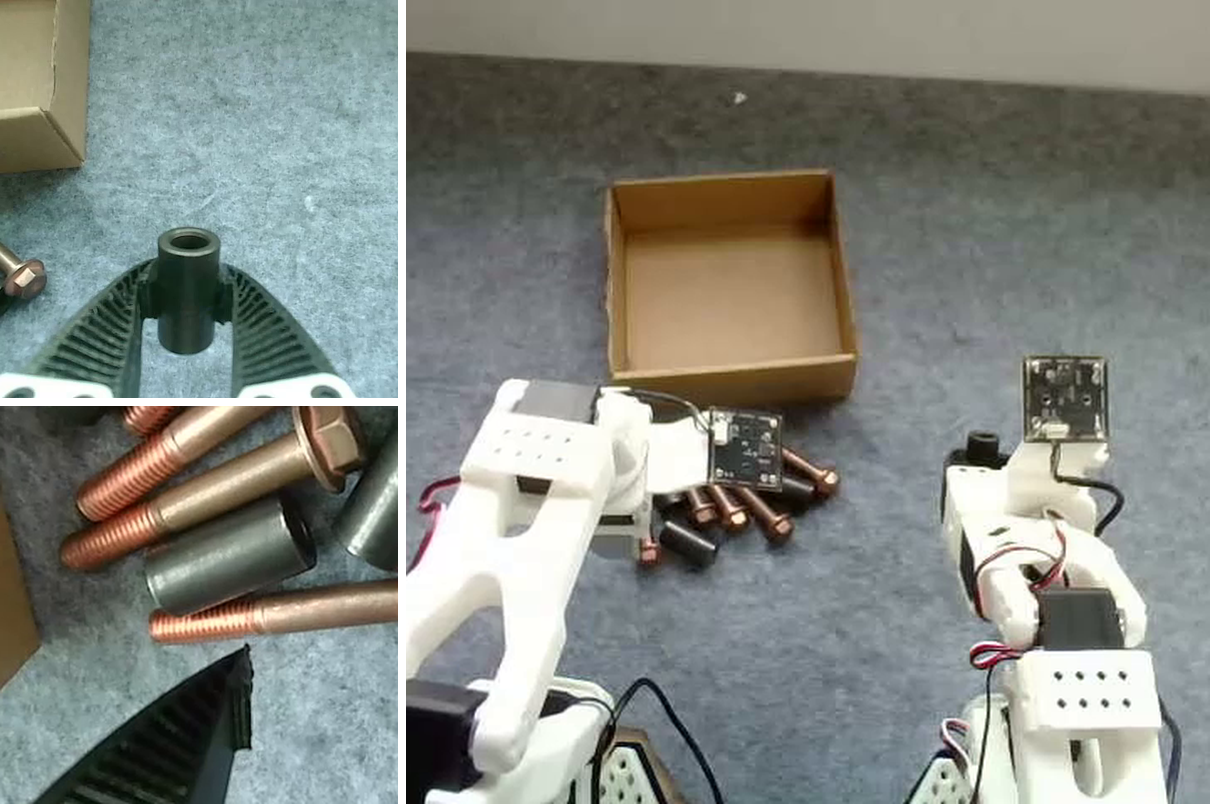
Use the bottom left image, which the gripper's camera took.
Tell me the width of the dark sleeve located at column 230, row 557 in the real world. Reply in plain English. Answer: Roughly 1.7 cm.
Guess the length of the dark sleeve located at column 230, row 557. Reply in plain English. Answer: Around 3.7 cm, longest side.
